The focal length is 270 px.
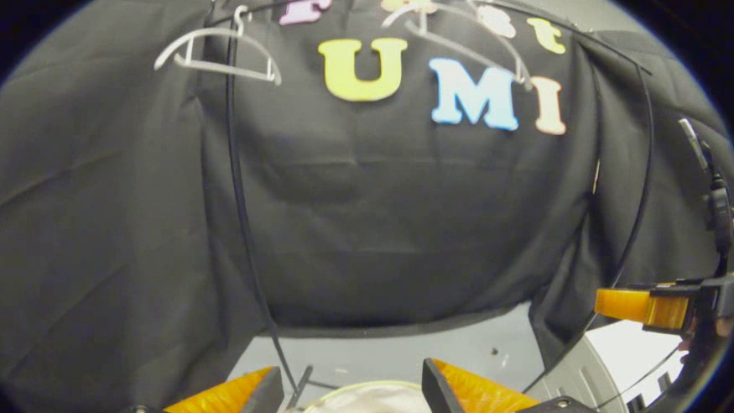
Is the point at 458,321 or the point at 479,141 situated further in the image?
the point at 458,321

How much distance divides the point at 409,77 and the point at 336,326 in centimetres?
141.4

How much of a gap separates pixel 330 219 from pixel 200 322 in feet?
2.615

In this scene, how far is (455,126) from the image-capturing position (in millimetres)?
989

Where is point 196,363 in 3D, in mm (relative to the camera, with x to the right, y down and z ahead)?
(-783, 795, 841)

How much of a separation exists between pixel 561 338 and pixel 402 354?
3.230 ft

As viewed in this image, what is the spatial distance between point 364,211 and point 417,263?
1.220 ft

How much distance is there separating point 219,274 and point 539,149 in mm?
1663

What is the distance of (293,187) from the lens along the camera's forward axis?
1051 mm

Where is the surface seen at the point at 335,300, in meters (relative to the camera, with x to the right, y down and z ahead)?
(-0.156, 0.530, 1.249)

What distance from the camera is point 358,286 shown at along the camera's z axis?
122.0cm

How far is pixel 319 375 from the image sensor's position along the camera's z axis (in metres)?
1.058

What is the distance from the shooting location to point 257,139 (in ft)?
3.254

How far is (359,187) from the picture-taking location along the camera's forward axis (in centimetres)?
105.9

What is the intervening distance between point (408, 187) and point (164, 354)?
1.274 metres

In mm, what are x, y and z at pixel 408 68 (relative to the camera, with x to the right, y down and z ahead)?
(170, -632, 937)

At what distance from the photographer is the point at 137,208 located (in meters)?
0.665

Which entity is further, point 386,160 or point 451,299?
point 451,299

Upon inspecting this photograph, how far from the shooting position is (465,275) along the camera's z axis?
1.229 metres

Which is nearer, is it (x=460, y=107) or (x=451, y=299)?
(x=460, y=107)

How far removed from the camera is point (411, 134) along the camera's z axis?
1000 millimetres
